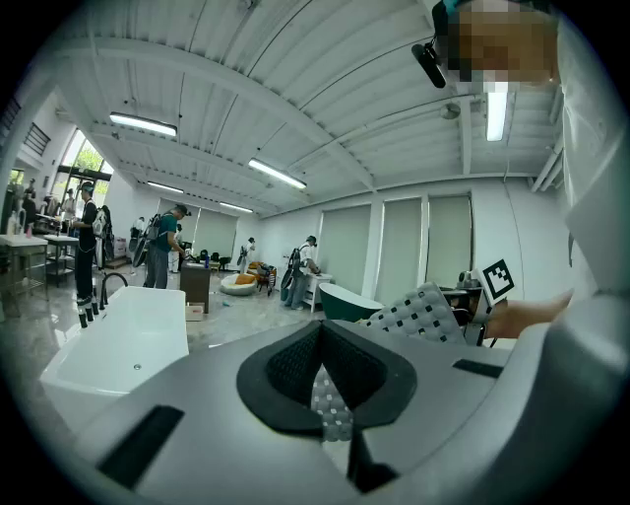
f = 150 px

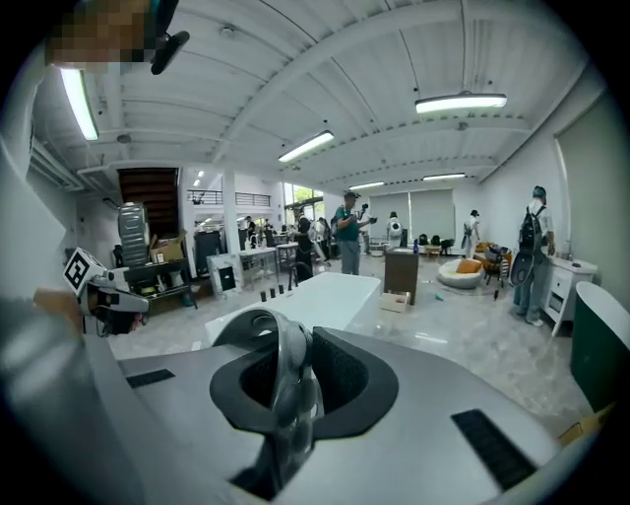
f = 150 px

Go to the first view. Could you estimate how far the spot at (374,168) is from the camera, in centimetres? 255 cm.
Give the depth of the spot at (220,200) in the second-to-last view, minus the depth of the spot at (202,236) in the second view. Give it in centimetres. 140 cm.
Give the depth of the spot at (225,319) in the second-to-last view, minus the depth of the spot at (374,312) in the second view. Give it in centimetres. 55 cm.
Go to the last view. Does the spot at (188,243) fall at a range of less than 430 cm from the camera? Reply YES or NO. YES.
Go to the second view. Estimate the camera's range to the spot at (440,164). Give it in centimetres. 280 cm.
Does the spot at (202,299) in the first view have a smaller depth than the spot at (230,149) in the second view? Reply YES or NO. YES.
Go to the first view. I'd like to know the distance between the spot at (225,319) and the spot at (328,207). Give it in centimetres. 331 cm.
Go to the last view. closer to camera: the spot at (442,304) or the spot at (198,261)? The spot at (442,304).
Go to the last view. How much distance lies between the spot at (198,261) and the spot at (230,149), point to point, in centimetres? 243 cm.
